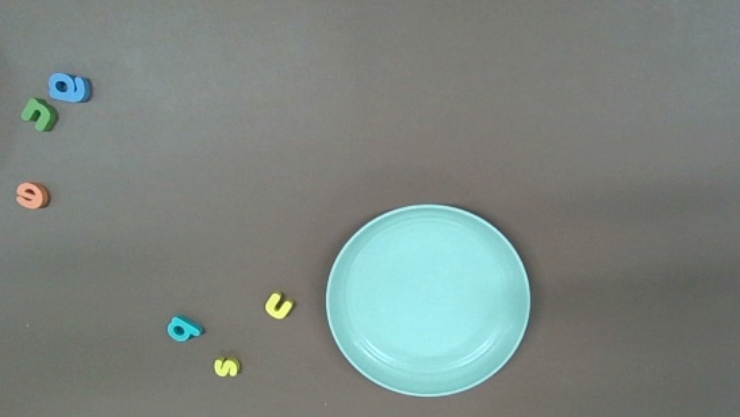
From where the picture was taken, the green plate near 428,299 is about 53.0 cm away.
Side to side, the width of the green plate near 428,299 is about 19.9 cm.
